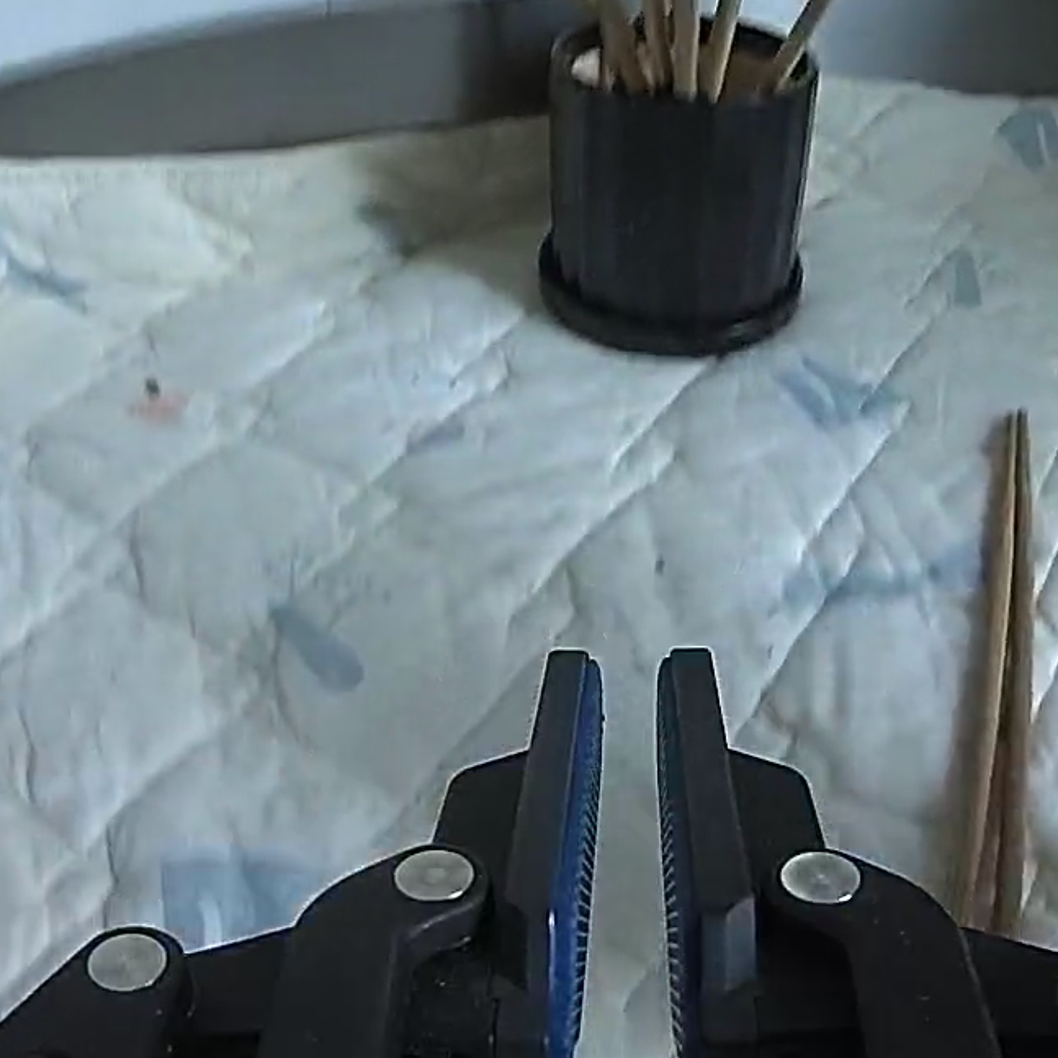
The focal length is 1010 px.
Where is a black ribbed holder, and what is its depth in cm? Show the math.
Location: (671, 249)
Edge pixels: (551, 186), (802, 205)
Span in pixels = √((802 - 551)² + (205 - 186)²) = 252 px
Actual span ≈ 10.0 cm
Depth = focal length × actual span / span in pixels = 1010 × 10.0 / 252 = 40.1 cm
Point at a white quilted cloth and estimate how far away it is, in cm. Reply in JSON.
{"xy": [234, 501], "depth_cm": 33.4}
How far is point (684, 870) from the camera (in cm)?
8.3
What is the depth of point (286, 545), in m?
0.320
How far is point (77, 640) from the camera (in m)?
0.283
